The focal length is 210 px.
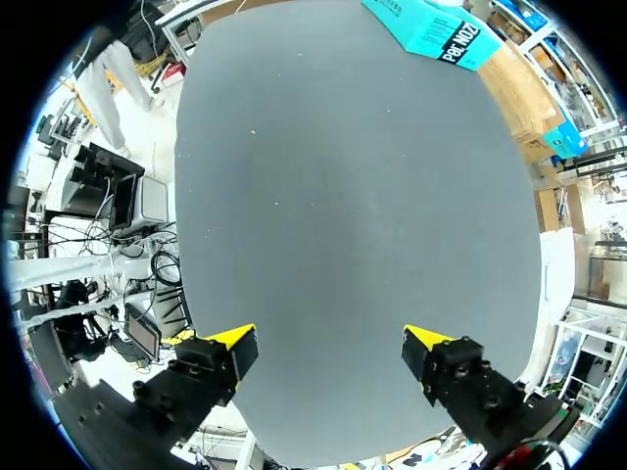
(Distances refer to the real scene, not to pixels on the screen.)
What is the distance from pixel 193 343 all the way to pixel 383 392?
299mm

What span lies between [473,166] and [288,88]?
32.7 centimetres

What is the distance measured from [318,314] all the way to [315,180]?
0.166 meters

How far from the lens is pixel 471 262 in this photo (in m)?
0.262

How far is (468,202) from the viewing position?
0.261 metres

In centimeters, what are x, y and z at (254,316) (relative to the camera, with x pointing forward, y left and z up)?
(24.1, 9.2, -8.5)

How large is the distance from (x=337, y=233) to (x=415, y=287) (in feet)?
0.419

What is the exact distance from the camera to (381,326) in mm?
252

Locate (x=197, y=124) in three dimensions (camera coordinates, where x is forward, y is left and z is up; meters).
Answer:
(0.231, 0.203, 0.196)

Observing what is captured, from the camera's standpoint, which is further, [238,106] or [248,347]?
[238,106]

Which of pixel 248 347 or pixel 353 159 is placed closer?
pixel 248 347

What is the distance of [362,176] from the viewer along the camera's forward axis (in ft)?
0.817

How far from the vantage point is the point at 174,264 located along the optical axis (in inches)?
32.80

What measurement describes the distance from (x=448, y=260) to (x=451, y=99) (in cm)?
31.3

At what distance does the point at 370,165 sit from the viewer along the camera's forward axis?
0.819ft

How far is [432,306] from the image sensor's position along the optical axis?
10.13 inches

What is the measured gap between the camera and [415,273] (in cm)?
25.5

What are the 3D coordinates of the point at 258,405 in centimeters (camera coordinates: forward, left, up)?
(24.1, 10.7, -24.5)

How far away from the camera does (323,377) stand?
0.812 feet

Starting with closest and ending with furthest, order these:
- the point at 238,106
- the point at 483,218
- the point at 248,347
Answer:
the point at 248,347, the point at 238,106, the point at 483,218

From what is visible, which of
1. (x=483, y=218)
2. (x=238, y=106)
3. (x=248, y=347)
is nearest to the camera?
(x=248, y=347)

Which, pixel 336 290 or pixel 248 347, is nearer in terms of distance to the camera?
pixel 248 347

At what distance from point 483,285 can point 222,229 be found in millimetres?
401
